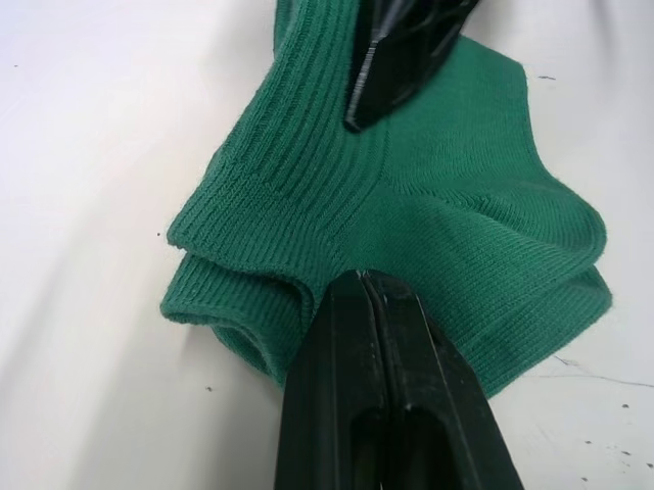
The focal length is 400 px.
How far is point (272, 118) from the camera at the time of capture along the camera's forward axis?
0.087m

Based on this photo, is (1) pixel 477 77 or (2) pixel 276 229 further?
(1) pixel 477 77

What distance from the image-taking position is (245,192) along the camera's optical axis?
0.083 meters

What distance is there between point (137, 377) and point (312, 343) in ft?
0.216

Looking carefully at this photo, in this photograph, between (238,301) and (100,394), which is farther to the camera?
(100,394)

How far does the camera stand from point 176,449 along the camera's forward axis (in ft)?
0.318

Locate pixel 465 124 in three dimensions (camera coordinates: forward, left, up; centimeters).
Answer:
(12.4, -4.3, 3.7)

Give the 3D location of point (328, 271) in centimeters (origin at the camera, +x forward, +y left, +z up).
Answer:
(9.2, 0.0, -0.6)

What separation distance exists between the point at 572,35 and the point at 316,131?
0.456 ft

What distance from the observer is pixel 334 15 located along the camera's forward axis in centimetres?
9.4

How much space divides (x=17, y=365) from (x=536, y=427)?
0.142 meters

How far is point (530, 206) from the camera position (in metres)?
0.104

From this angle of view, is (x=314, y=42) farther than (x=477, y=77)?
No

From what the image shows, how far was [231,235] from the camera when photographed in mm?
78

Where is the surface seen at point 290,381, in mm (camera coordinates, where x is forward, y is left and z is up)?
(68, 6, -23)

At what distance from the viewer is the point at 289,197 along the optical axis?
0.302 ft

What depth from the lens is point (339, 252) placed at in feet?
0.324

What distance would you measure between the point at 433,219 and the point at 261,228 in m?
0.044

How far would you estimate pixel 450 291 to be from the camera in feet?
0.288

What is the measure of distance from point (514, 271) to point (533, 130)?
8.5 cm
